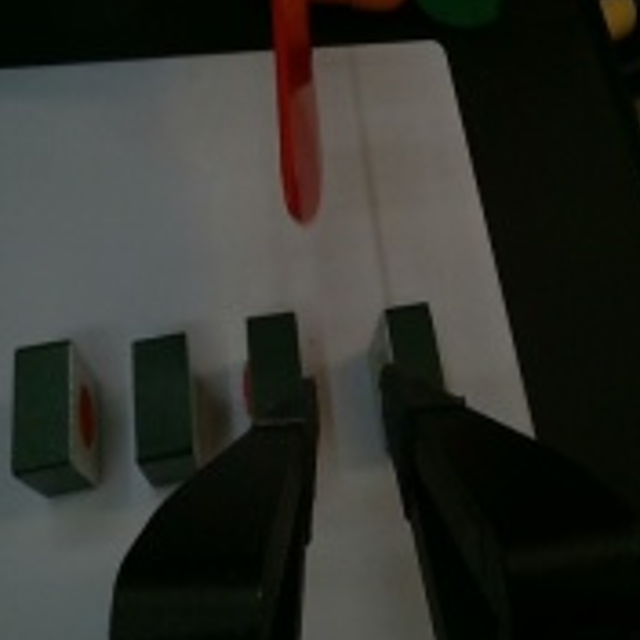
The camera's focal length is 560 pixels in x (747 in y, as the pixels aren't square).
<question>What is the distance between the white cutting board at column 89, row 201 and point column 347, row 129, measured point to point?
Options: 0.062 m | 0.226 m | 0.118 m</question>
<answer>0.118 m</answer>
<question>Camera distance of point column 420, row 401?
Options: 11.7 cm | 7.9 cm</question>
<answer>11.7 cm</answer>
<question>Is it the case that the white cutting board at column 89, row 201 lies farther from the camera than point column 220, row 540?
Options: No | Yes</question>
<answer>Yes</answer>
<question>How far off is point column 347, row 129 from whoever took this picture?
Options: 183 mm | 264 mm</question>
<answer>264 mm</answer>
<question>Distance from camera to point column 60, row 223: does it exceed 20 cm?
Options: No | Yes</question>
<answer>Yes</answer>
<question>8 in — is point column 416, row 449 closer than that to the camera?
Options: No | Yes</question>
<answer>Yes</answer>
